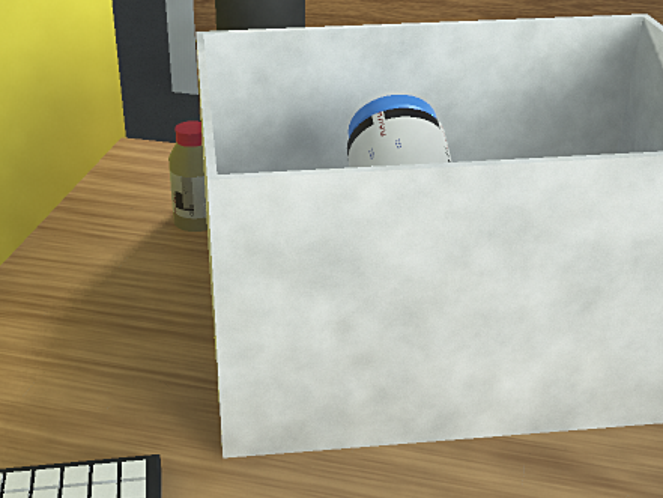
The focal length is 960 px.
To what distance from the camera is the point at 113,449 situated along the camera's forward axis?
0.677 metres

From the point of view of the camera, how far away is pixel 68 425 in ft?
2.288

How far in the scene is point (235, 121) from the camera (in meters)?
0.815

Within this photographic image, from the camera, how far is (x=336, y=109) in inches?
32.40

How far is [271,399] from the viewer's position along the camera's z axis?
0.651 metres

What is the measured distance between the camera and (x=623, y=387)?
69.1 cm

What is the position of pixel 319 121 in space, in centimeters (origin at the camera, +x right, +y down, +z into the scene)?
(-1.1, -11.0, 82.7)

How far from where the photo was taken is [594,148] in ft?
2.889

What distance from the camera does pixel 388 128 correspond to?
71.1cm

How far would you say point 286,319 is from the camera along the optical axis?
61.8cm

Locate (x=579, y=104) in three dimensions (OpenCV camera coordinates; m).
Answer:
(0.217, -0.127, 0.855)
